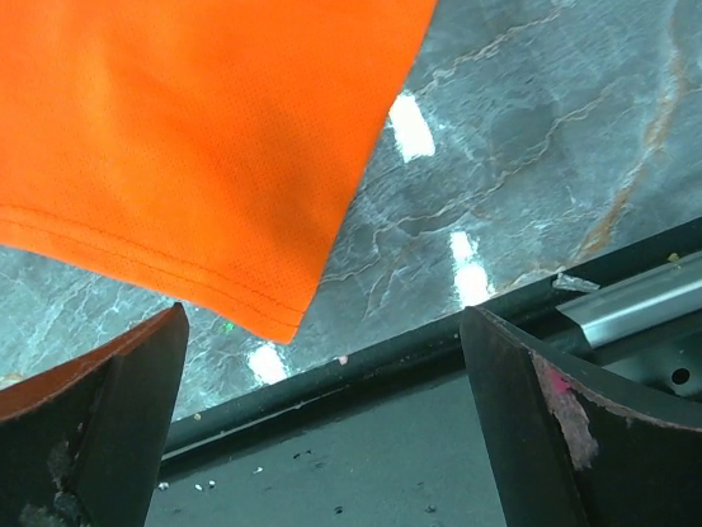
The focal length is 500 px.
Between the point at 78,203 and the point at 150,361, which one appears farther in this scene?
the point at 78,203

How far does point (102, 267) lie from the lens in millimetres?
170

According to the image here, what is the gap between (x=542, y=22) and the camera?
6.01 inches

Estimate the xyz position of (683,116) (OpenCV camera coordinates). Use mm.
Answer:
(107, -48, 162)

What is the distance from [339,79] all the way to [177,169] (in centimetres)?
6.0

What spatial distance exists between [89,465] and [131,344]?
29 millimetres

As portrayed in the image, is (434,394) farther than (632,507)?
Yes

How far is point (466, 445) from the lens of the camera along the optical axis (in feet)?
0.63

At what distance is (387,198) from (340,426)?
89 mm

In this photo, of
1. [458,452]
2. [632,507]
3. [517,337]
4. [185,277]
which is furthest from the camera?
[458,452]

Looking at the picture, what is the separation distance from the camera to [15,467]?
6.7cm

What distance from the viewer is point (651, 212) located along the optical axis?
0.560 feet

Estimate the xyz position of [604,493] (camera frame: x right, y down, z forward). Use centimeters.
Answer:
(3.8, 3.5, 7.7)

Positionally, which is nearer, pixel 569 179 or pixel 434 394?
pixel 569 179

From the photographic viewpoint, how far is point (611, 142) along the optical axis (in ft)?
0.54

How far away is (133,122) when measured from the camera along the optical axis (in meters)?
0.16

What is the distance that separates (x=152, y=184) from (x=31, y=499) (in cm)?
11.1

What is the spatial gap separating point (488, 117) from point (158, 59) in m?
0.11

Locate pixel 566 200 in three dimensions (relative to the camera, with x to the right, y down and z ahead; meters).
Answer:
(0.072, -0.021, 0.169)

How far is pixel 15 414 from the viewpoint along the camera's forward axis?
0.07 meters

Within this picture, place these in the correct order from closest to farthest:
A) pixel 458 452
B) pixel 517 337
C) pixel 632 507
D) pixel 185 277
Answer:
pixel 632 507 → pixel 517 337 → pixel 185 277 → pixel 458 452

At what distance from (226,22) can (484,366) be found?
0.12 m

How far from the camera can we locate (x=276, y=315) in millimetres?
177
